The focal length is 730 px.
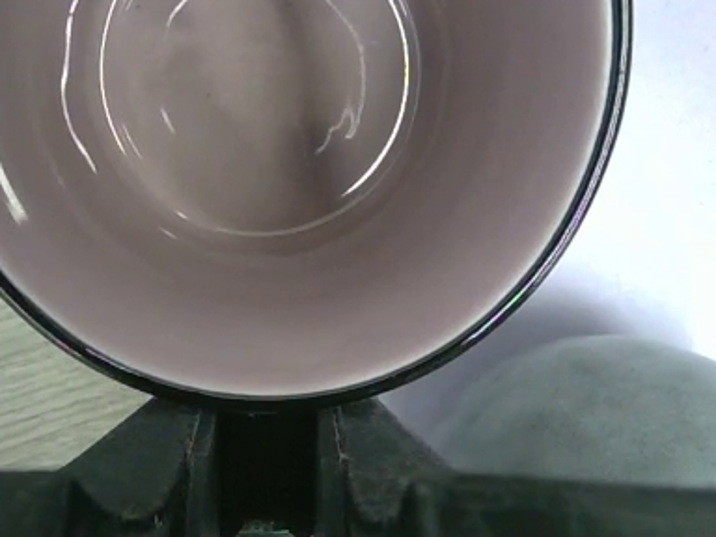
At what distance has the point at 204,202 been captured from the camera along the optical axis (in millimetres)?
127

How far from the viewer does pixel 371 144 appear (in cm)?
13.4

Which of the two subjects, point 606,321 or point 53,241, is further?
point 606,321

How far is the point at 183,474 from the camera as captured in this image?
0.259 feet

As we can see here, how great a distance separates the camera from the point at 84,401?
0.196 meters

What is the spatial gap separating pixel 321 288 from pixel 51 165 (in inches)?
1.70

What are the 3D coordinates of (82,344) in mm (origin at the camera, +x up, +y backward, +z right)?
(-10, -90, -35)

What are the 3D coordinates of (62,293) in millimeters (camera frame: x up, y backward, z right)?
(-3, -90, -38)

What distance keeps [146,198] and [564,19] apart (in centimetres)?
6.9

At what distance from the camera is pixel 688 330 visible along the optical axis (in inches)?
8.34

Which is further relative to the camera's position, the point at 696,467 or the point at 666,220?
the point at 666,220

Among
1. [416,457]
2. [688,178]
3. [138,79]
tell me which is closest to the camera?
[416,457]

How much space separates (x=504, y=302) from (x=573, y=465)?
54mm

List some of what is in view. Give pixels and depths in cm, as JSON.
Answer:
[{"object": "mauve-pink glazed ceramic cup", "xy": [256, 105], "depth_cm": 13.1}]

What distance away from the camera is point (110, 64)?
4.55 inches

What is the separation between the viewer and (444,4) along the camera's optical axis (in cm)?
11.3

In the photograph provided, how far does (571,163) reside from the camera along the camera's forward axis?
0.094 meters
